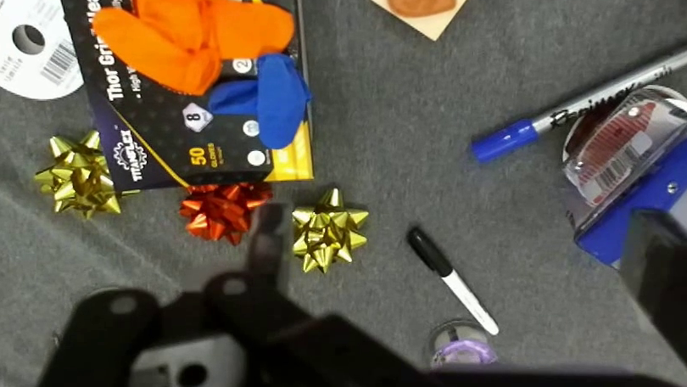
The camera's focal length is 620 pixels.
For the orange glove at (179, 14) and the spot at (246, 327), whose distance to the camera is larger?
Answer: orange glove at (179, 14)
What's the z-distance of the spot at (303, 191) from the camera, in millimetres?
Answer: 469
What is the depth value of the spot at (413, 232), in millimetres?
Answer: 484
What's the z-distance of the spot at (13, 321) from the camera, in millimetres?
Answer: 540
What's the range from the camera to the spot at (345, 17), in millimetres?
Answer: 398
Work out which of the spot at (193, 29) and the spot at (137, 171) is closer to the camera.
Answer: spot at (193, 29)
